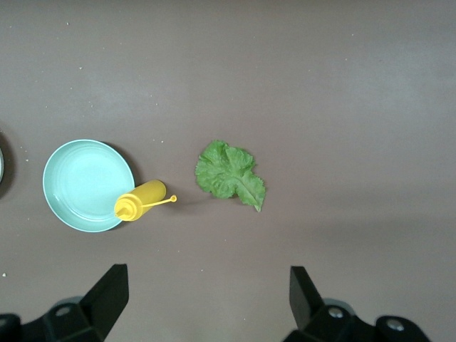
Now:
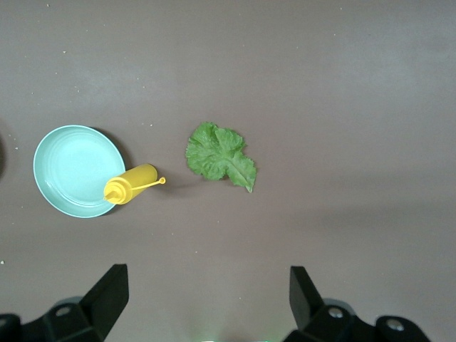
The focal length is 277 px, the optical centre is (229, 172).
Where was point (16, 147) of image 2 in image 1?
[27, 159]
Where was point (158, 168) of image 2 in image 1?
[167, 185]
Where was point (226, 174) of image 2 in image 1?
[235, 192]
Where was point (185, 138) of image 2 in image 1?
[195, 155]
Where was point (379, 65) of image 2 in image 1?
[389, 90]
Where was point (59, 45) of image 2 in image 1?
[76, 61]
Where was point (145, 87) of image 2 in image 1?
[158, 104]
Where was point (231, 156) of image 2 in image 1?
[241, 175]
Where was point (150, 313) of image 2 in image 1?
[152, 332]
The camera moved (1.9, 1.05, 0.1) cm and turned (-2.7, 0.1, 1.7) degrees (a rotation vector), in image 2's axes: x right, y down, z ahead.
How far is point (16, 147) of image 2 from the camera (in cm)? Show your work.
Match in image 1: (27, 159)
Lens distortion: small
With the camera's turn undone = (27, 159) rotated by (2.7, -0.1, -1.7) degrees = (25, 152)
Parallax in x = 25 − 16 = 9 px, too small to triangulate
Depth ≈ 59.5 cm
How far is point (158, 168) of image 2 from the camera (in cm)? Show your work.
Match in image 1: (167, 185)
Lens distortion: small
With the camera's turn undone = (167, 185) rotated by (2.7, -0.1, -1.7) degrees = (167, 174)
Parallax in x = 167 − 158 = 9 px, too small to triangulate
Depth ≈ 58.7 cm
